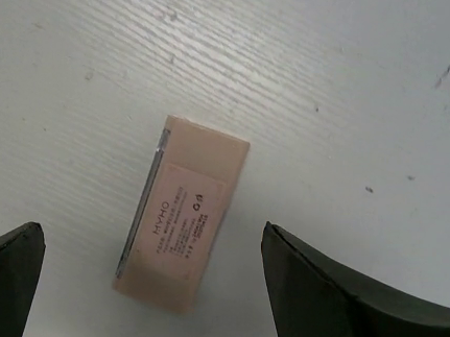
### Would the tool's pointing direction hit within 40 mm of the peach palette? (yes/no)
no

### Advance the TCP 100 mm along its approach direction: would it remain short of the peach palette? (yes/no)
no

